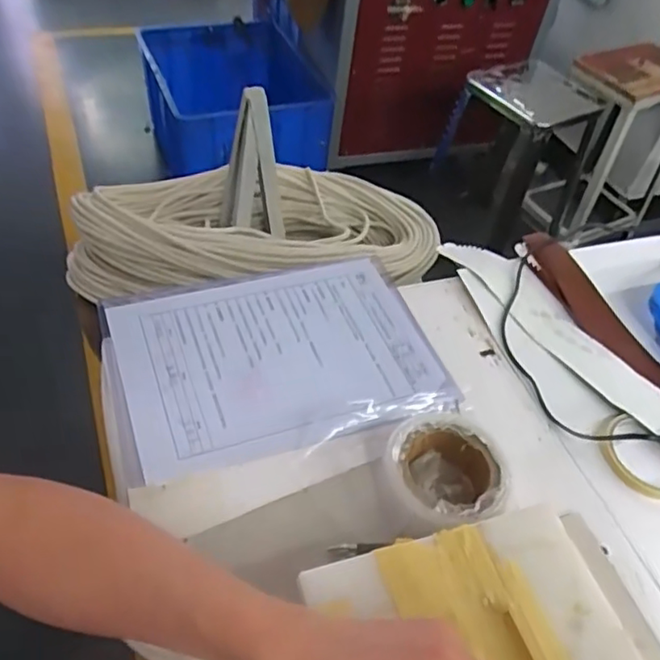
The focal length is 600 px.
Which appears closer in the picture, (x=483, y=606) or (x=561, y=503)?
(x=483, y=606)

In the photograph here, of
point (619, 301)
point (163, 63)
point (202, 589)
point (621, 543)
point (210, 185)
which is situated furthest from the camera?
point (163, 63)

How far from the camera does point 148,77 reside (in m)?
1.54

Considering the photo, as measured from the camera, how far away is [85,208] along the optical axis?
908 millimetres

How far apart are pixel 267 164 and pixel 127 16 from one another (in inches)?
70.10

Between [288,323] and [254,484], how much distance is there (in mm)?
177

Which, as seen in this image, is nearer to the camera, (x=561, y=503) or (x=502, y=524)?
(x=502, y=524)

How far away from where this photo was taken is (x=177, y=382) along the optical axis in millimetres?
554

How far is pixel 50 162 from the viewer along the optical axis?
2334mm

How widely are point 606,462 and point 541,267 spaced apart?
0.25 metres

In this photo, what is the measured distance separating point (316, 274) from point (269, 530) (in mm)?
297

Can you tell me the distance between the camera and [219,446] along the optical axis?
0.51 metres

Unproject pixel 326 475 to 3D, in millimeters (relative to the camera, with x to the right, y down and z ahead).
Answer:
(-3, 124, 510)

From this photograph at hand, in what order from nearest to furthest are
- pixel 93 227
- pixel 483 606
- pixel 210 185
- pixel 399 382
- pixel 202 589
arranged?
pixel 202 589 → pixel 483 606 → pixel 399 382 → pixel 93 227 → pixel 210 185

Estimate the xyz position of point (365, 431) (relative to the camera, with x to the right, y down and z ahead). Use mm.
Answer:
(31, 91, 538)

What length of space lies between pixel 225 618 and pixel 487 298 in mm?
445

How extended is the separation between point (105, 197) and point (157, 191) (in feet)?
0.28

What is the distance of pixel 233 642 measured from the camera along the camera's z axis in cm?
33.0

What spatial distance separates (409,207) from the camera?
106.6 cm

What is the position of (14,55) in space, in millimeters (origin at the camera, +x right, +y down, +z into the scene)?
(-1242, -1080, 2361)

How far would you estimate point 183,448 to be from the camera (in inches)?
20.02

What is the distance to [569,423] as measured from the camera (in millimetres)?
568
